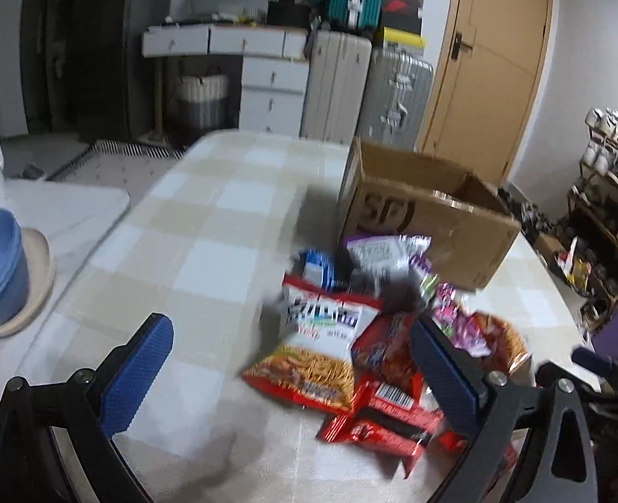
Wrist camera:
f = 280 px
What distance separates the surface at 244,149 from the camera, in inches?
I'd say 22.5 inches.

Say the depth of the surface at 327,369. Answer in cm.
Around 19.1 centimetres.

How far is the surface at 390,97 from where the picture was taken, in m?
1.489 metres or so.

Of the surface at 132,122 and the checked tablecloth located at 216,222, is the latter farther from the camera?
no

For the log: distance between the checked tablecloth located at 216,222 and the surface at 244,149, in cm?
27.5 centimetres

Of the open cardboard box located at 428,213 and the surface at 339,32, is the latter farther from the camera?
yes

